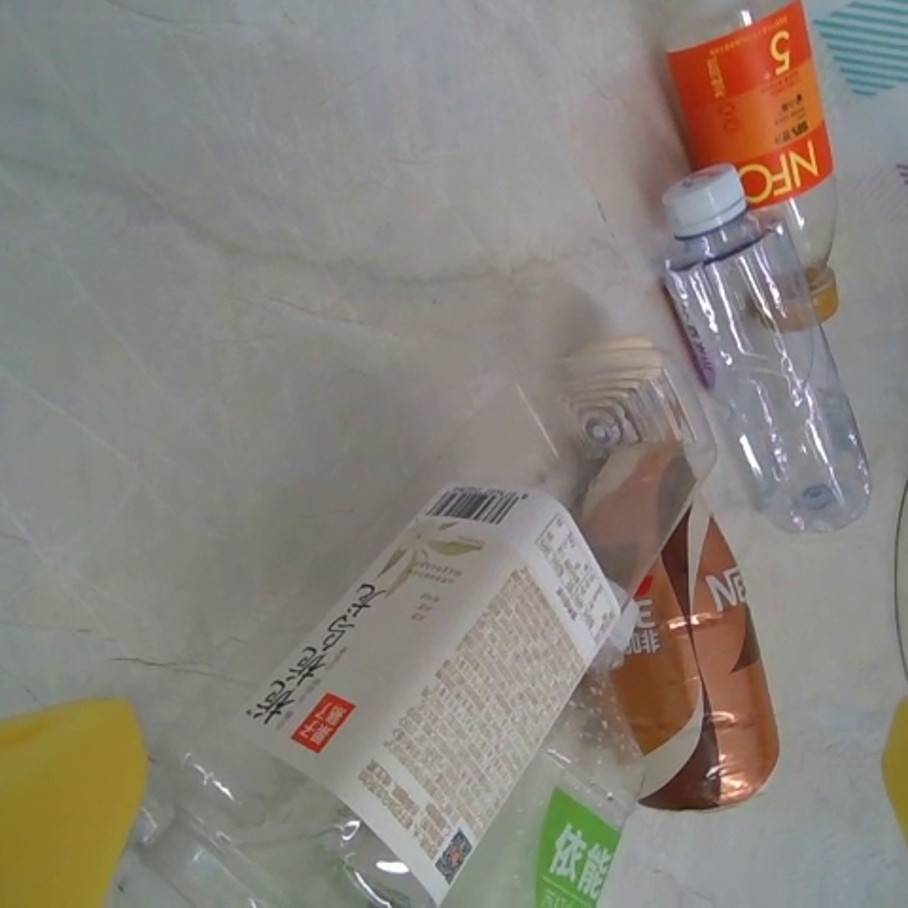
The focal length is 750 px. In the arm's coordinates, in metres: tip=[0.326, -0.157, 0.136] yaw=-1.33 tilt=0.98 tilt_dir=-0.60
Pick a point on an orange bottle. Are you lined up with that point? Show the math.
Orange bottle: at (693, 691)
Where the gripper would land if lowered vertically: (137, 654)
Gap right in the picture ≈ 0.155 m
Gap up in the picture ≈ -0.023 m
Picture right, in the arm's axes = (cos(yaw), sin(yaw)) = (cos(-1.33), sin(-1.33)) = (0.238, -0.971)
Picture up, in the arm's axes = (-sin(yaw), cos(yaw)) = (0.971, 0.238)
Move = gap right × picture right + gap up × picture up = 0.155 × (0.238, -0.971) + (-0.023) × (0.971, 0.238) = (0.015, -0.156) m
New position = tip + move = (0.326, -0.157) + (0.015, -0.156) = (0.341, -0.313) m
Distance to move = √(0.015² + (-0.156)²) = 0.157 m
Lined up (within 0.02 m)? 0.157 ≥ 0.02, so no
